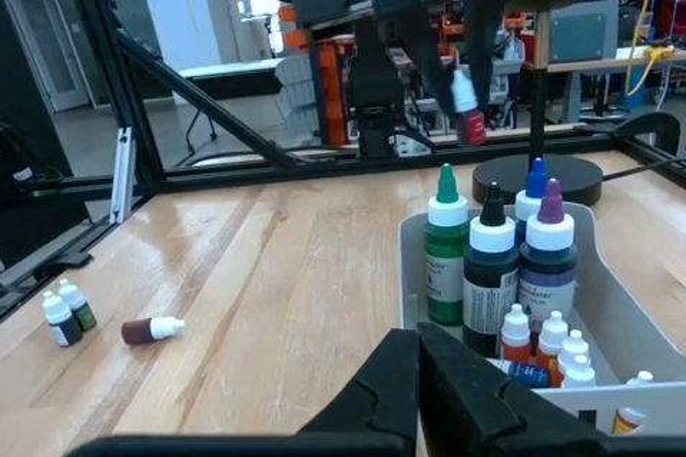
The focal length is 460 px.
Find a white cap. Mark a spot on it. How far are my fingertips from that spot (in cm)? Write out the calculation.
Where the fingertips would meet: pixel (414, 338), depth ≈ 10.9 cm
White cap: pixel (516, 328), depth ≈ 29.0 cm
Ahead = object depth - fingertip depth = 29.0 - 10.9 = 18.1 cm
Right of the fingertips ≈ 8.1 cm
Down from the fingertips ≈ 2.5 cm
Total distance = sqrt(ahead^2 + right^2 + down^2) = sqrt(18.1^2 + 8.1^2 + 2.5^2) = 20.0 cm
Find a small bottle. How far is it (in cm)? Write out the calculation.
Pixel: (70, 294)
Opposite edges: (60, 280), (93, 327)
Apparent size = sqrt((93 - 60)^2 + (327 - 280)^2) = 57 px
Real size ≈ 4.9 cm
Depth = focal length * real size / apparent size = 460 * 4.9 / 57 = 39.5 cm
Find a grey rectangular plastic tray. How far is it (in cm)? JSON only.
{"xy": [630, 345], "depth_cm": 26.9}
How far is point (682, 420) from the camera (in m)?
0.193
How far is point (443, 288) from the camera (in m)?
0.337
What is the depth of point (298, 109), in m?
2.527
